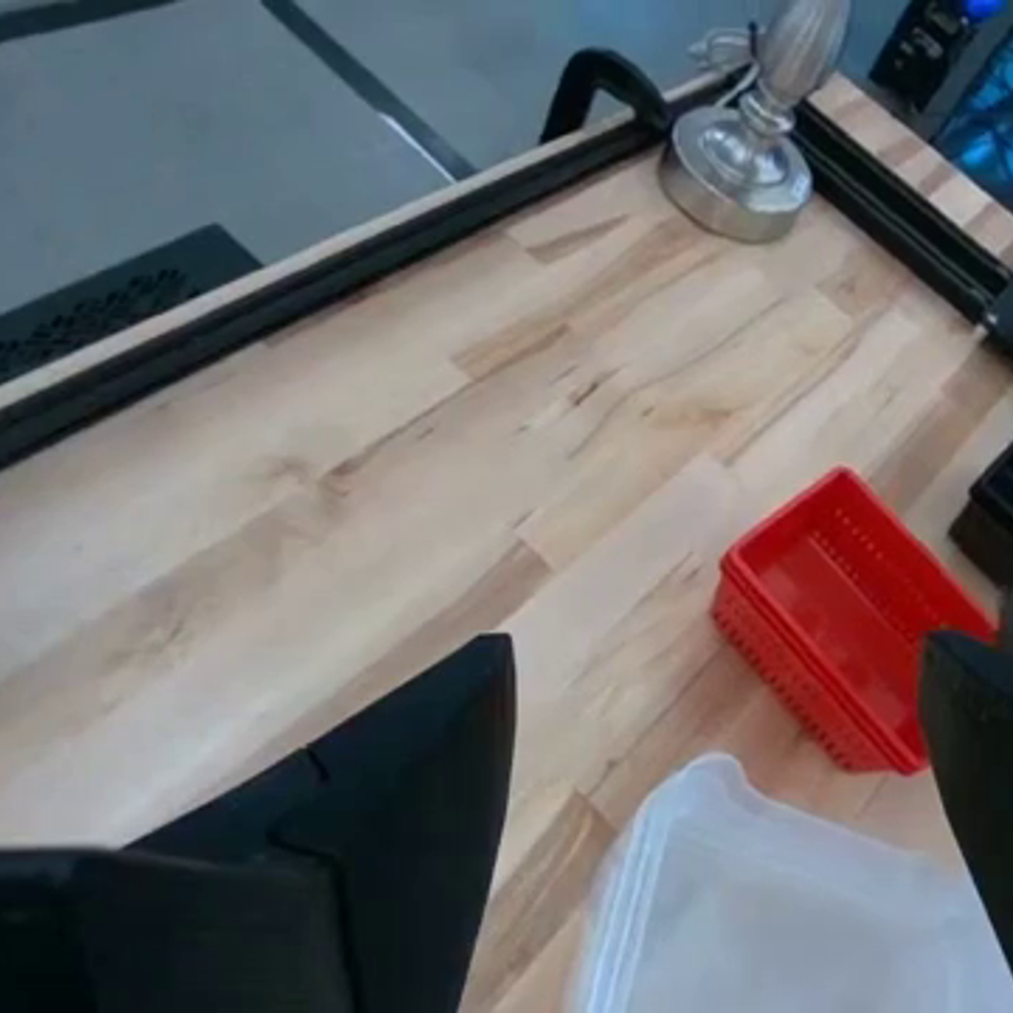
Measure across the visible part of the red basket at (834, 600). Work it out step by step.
Actual size ≈ 12.7 cm
Edges: (782, 697), (936, 560)
Apparent size = sqrt((936 - 782)^2 + (697 - 560)^2) = 206 px
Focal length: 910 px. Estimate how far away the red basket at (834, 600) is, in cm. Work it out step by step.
Depth = focal length * actual size / apparent size = 910 * 12.7 / 206 = 56.1 cm
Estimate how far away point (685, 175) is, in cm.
74.1
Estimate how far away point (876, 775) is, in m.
0.536
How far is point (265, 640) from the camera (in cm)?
45.5
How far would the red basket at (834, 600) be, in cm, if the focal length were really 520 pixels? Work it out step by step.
Depth = focal length * actual size / apparent size = 520 * 12.7 / 206 = 32.1 cm
